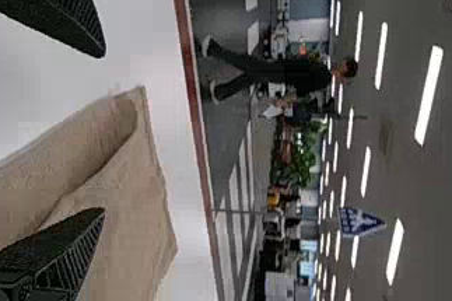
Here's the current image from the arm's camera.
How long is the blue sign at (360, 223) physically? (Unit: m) 0.505 m
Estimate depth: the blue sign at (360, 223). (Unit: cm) 326.0 cm
